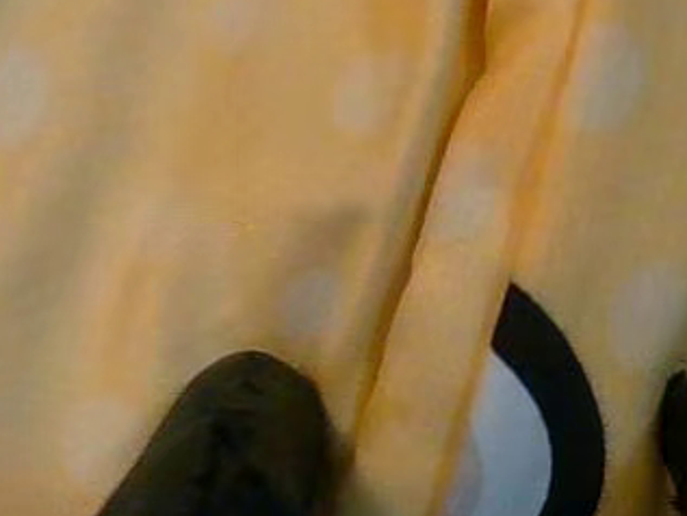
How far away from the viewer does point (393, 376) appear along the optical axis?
94 millimetres

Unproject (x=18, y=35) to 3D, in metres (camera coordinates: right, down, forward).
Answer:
(-0.036, -0.025, 0.103)

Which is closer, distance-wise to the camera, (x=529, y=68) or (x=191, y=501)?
(x=191, y=501)

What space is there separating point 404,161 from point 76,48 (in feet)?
0.129

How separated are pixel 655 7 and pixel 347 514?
0.064 m

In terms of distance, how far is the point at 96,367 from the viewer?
101 millimetres

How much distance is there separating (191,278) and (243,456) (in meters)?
0.026

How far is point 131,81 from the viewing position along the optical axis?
0.104 metres

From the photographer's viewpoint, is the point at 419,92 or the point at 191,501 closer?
the point at 191,501

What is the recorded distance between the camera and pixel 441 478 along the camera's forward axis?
9.2 cm

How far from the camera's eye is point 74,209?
0.103 meters

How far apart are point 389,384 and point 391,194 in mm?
21

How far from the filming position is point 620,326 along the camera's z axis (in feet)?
0.305

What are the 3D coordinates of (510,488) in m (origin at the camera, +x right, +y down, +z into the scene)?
(0.018, 0.025, 0.091)

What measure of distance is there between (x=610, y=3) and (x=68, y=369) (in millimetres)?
71

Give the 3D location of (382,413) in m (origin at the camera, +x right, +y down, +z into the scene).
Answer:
(0.004, 0.017, 0.095)

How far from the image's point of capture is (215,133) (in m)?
0.103

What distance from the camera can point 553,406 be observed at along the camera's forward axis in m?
0.091

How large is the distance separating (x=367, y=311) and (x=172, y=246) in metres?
0.023

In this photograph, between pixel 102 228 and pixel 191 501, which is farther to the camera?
pixel 102 228

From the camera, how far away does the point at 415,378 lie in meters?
0.093
